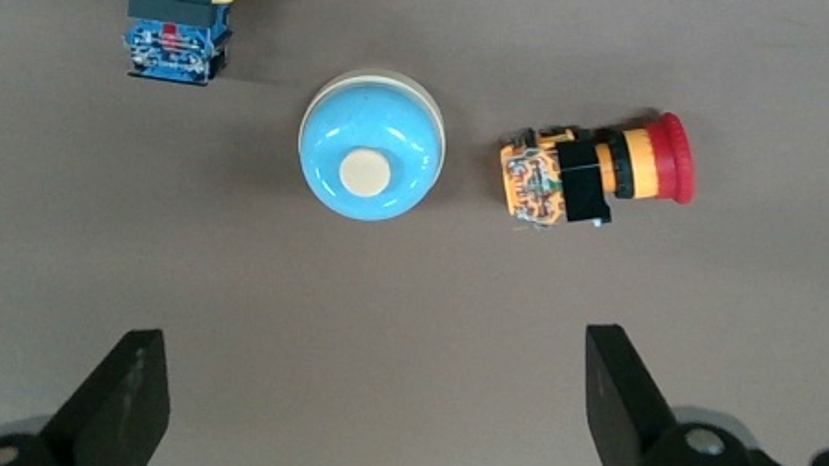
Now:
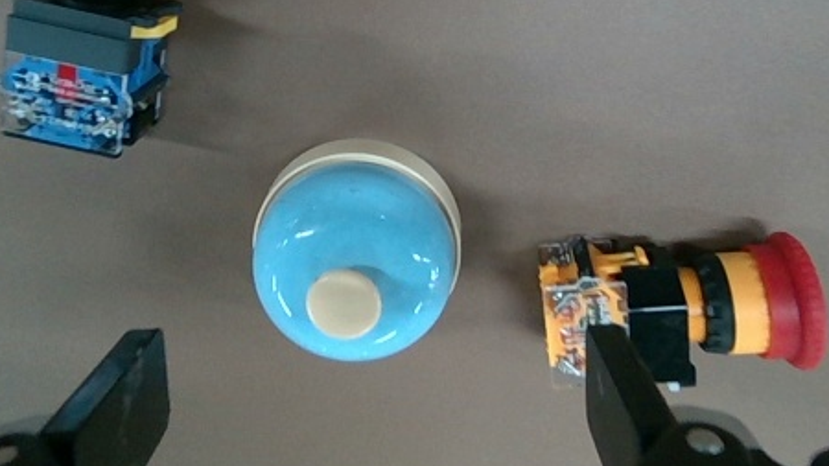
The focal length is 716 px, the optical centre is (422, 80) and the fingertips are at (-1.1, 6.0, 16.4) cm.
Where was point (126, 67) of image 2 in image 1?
[209, 23]
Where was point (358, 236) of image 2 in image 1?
[372, 129]
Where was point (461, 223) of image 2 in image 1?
[443, 120]
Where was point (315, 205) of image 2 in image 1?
[341, 112]
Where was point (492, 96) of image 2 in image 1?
[459, 31]
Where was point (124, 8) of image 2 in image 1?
out of view
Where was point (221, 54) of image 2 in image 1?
[268, 15]
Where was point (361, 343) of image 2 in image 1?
[377, 199]
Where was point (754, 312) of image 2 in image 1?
[645, 164]
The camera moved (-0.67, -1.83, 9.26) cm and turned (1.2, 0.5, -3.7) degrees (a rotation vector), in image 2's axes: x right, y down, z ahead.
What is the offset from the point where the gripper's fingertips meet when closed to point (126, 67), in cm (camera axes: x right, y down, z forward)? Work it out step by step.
Match in image 1: (209, 23)
Lens distortion: small
With the camera's turn undone = (209, 23) rotated by (-1.2, -0.5, 3.7) degrees = (206, 24)
Disparity in x = 206 - 126 = 80 px
Pixels from centre = 206 - 422 = -216 px
Depth = (focal length * move right - pixels from centre * move ahead) / disparity = (716 * (-0.67) - (-216) * 9.26) / 80 = (-479.72 - (-2000.16)) / 80 = 1520.44 / 80 = 19.0 cm
Right of the camera = (x - centre x) * depth / focal length = (126 - 422) * 19.0 / 716 = -7.9 cm
Down from the camera = (y - centre y) * depth / focal length = (67 - 80) * 19.0 / 716 = -0.3 cm
From the fingertips = (right, down, depth) - fingertips = (-7.9, -0.3, 19.0) - (-1.1, 6.0, 16.4) = (-6.8, -6.3, 2.6) cm
Would closing now pinch that exact spot? no
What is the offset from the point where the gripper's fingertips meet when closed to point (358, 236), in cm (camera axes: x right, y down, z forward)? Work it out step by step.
Match in image 1: (372, 129)
Lens distortion: small
With the camera's turn undone = (372, 129) rotated by (-1.2, -0.5, 3.7) degrees = (362, 141)
Disparity in y = 141 - 236 = -95 px
Pixels from centre = 141 - 80 = 61 px
Depth = (focal length * move down - pixels from centre * move ahead) / disparity = (716 * (-1.83) - 61 * 9.26) / (-95) = (-1310.28 - 564.86) / (-95) = -1875.14 / (-95) = 19.7 cm
Right of the camera = (x - centre x) * depth / focal length = (358 - 422) * 19.7 / 716 = -1.8 cm
Down from the camera = (y - centre y) * depth / focal length = (236 - 80) * 19.7 / 716 = 4.3 cm
From the fingertips = (right, down, depth) - fingertips = (-1.8, 4.3, 19.7) - (-1.1, 6.0, 16.4) = (-0.7, -1.7, 3.3) cm
Would closing now pinch that exact spot? no
